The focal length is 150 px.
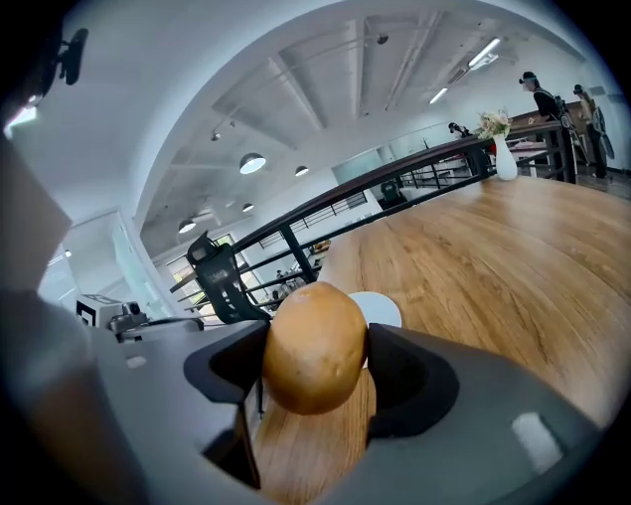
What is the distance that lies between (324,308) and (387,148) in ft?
22.90

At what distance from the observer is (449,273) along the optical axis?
218mm

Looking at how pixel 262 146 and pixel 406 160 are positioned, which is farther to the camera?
pixel 262 146

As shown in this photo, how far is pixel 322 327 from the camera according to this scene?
75 millimetres

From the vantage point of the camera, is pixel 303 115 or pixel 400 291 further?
pixel 303 115

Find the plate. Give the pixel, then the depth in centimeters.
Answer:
[382,308], 23.0 centimeters

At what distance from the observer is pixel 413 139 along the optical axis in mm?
3999

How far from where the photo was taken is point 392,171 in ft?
2.14

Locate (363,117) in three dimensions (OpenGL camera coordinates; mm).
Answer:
(1755, 4952, -4239)

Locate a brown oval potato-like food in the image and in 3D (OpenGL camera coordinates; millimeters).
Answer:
(312, 346), at (-2, -48, -70)

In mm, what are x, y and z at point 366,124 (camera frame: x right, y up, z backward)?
(1884, 4743, -4383)

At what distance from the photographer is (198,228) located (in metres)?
4.38

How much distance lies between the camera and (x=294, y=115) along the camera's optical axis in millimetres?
3436

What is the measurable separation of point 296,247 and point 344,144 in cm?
589.0

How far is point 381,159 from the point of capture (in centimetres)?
523.8

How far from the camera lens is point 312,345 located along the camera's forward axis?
7.0 cm

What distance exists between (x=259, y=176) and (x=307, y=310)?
6.62m

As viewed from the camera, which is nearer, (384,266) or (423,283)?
(423,283)

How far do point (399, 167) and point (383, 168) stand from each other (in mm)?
87
